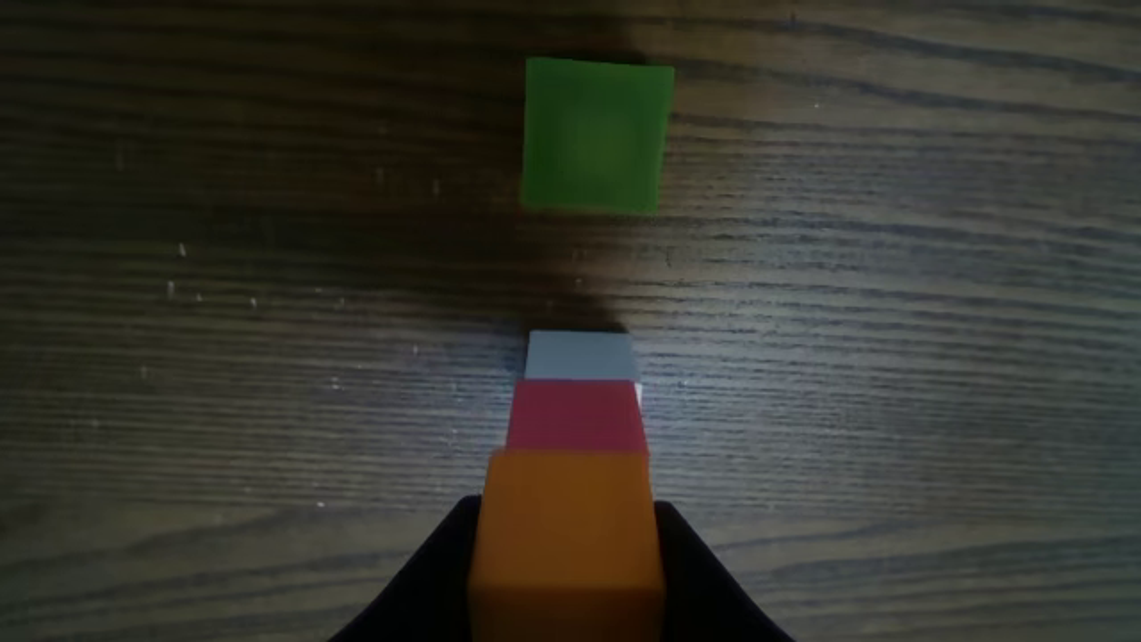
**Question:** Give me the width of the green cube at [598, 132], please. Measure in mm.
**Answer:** About 26 mm across.

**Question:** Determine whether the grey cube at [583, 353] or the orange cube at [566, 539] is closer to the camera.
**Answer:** Looks like the orange cube.

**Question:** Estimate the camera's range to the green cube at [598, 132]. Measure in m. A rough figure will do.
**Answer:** That's 0.10 m.

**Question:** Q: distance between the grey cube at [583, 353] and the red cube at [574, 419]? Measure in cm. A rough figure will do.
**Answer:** ~3 cm

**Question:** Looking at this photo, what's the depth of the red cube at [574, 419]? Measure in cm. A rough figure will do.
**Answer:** It's 11 cm away.

